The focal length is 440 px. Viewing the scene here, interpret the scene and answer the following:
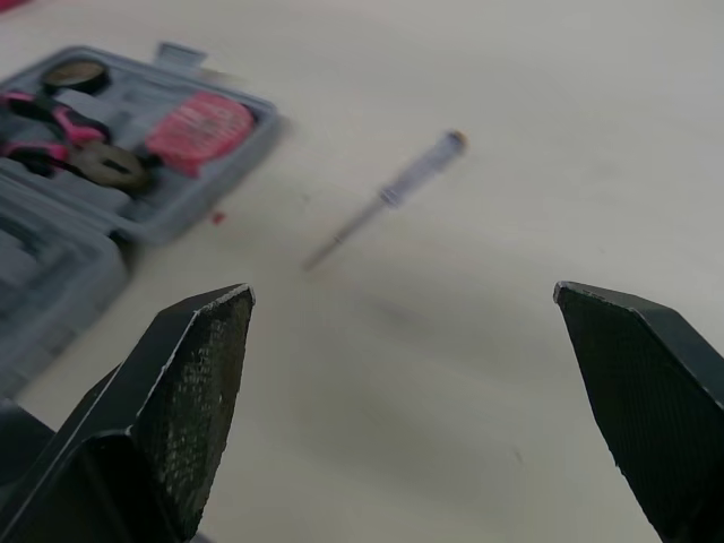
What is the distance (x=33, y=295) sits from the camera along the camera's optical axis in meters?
0.212

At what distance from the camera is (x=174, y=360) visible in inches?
2.48

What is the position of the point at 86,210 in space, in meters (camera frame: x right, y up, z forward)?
(-0.148, 0.033, 0.239)

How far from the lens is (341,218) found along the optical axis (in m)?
0.246

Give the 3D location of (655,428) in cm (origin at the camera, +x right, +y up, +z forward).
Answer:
(4.5, -2.4, 6.7)

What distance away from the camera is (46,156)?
0.262 metres

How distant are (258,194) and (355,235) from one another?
0.224 ft

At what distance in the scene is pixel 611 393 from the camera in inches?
3.11

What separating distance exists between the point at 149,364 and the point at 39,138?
0.994 ft

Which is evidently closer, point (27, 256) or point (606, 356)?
point (606, 356)

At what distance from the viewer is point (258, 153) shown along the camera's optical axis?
10.96 inches

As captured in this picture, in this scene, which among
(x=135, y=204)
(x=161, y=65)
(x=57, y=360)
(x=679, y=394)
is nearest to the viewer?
(x=679, y=394)

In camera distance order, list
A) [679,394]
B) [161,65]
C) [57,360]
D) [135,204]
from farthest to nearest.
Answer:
[161,65]
[135,204]
[57,360]
[679,394]

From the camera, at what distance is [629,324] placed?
74 millimetres

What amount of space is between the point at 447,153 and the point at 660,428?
22.9 centimetres

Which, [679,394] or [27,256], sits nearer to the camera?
[679,394]

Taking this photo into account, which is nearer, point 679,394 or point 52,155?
point 679,394

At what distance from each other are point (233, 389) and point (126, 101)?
307mm

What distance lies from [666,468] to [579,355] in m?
0.030

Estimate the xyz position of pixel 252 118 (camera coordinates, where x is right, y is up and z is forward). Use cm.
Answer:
(-7.0, 9.9, 28.6)

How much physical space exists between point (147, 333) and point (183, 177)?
220 millimetres

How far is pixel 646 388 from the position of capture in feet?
0.226

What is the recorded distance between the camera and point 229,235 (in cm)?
24.3
